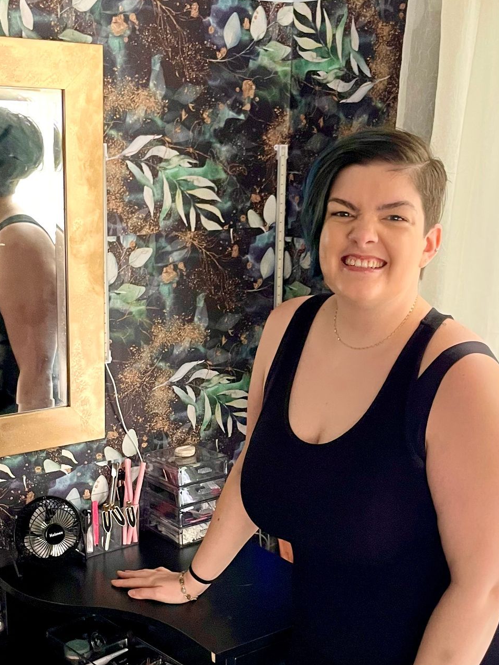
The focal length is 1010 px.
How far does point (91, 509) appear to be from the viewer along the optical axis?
208 cm

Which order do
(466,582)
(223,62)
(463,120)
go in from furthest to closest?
1. (223,62)
2. (463,120)
3. (466,582)

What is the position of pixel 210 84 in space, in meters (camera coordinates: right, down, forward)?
(-0.08, -0.50, 2.15)

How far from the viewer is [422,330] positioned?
1.47m

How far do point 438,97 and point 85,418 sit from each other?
90cm

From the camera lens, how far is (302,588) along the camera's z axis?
61.1 inches

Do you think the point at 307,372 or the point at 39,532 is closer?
the point at 307,372

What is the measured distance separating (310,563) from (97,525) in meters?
0.69

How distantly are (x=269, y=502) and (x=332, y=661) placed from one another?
27cm

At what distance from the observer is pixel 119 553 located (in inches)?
81.7

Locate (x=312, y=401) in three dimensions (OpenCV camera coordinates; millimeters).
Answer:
(97, 108, 1559)

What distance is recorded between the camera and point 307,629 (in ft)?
5.12

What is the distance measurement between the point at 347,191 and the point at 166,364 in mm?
808

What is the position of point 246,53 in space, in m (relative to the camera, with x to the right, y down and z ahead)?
(-0.01, -0.57, 2.20)

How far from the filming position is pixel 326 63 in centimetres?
222

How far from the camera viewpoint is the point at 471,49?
178 centimetres

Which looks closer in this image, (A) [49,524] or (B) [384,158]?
(B) [384,158]

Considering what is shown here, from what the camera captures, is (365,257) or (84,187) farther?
(84,187)

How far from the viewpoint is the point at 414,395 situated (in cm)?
140

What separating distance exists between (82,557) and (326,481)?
76cm

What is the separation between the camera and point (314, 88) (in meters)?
2.25

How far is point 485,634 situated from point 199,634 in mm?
533

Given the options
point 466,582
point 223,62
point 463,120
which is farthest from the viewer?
point 223,62
